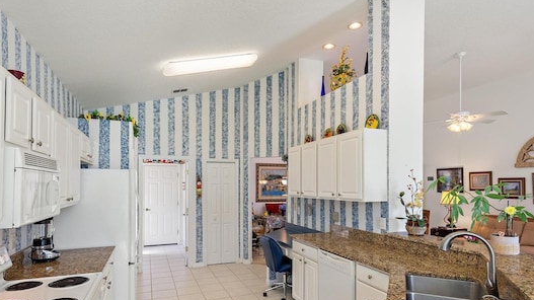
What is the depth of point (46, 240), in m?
2.643
